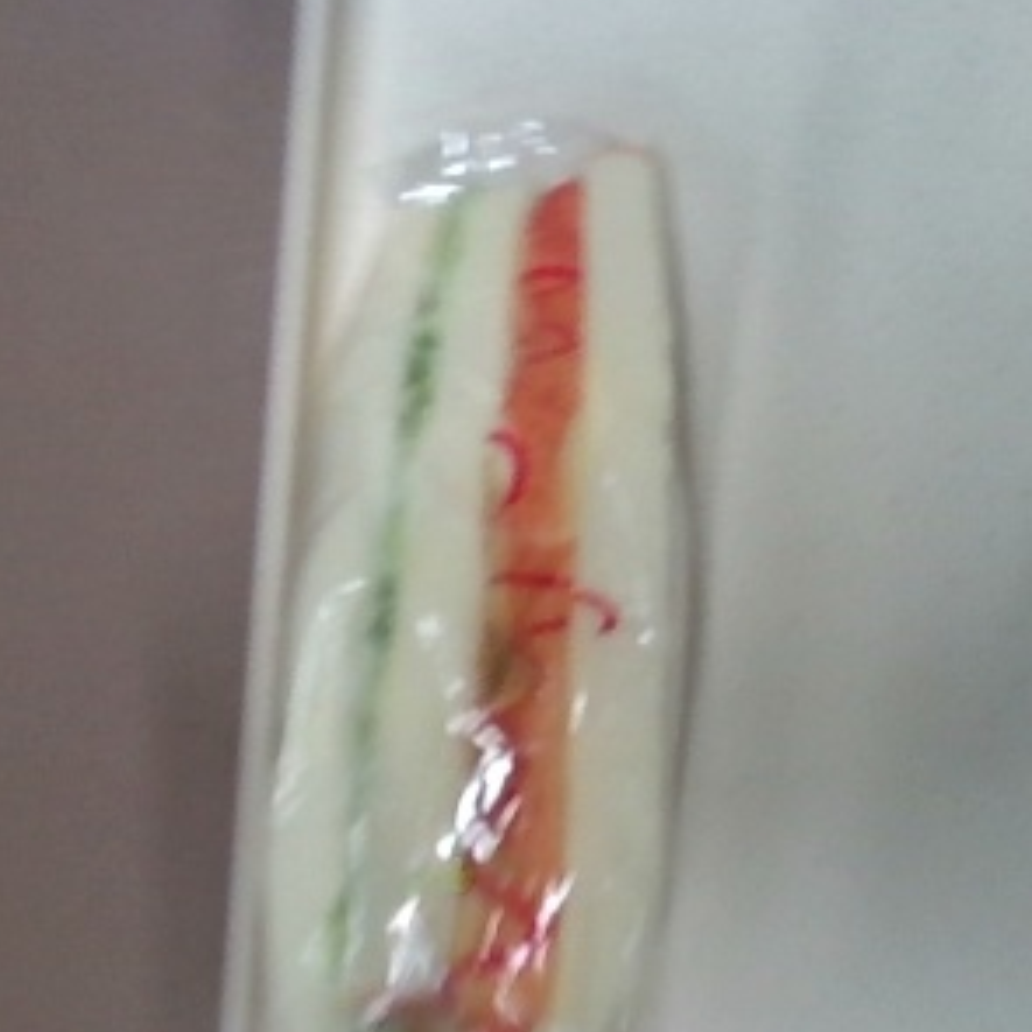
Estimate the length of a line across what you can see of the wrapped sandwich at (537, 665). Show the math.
True size: about 7.0 cm
Opposite edges: (294, 642), (681, 679)
Size in pixels = sqrt((681 - 294)^2 + (679 - 642)^2) = 389 px
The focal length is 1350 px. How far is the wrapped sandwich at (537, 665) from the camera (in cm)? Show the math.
Depth = focal length * true size / size in pixels = 1350 * 7.0 / 389 = 24.3 cm
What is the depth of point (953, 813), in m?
0.24
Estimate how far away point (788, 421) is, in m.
0.23
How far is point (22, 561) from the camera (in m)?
0.27
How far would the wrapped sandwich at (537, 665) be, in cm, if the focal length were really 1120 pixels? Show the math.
Depth = focal length * true size / size in pixels = 1120 * 7.0 / 389 = 20.2 cm
